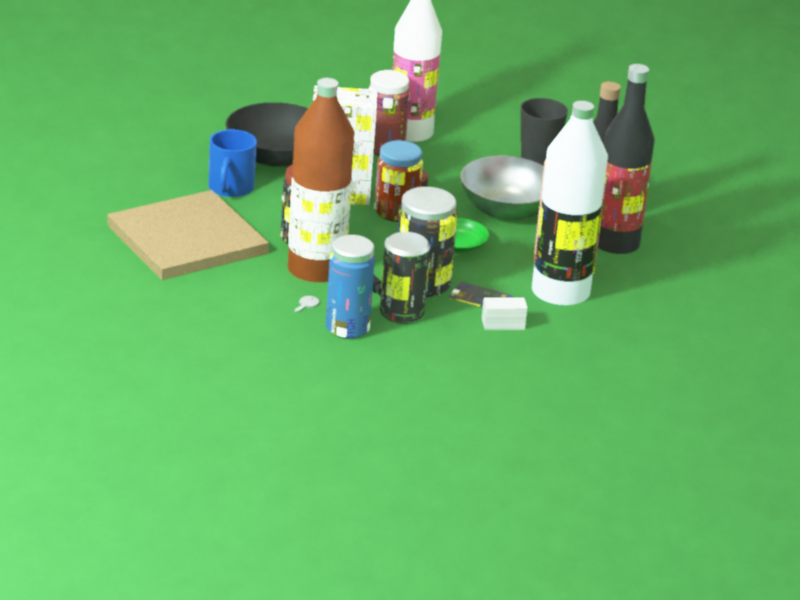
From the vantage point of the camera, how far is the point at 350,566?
313.0 centimetres

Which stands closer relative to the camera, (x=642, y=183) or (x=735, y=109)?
(x=642, y=183)

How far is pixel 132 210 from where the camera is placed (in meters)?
3.821

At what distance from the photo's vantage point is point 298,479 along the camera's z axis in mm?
3283

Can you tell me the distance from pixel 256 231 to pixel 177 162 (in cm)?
28.1

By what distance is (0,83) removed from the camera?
4.201 metres

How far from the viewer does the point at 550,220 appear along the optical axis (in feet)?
11.979

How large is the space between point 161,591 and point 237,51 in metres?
1.532

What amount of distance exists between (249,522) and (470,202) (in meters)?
0.936

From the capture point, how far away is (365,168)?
3894 millimetres

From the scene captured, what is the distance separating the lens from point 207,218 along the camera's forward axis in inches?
150.25

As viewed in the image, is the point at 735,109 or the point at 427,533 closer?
the point at 427,533

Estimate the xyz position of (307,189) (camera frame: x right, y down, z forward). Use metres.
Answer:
(-0.136, -0.162, 3.639)

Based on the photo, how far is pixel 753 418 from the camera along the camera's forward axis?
3484 millimetres

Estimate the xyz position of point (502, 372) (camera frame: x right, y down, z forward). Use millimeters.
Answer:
(146, 103, 3540)

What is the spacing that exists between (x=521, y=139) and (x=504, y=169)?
0.078 metres

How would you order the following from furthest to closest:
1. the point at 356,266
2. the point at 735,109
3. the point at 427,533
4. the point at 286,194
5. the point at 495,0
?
the point at 495,0
the point at 735,109
the point at 286,194
the point at 356,266
the point at 427,533

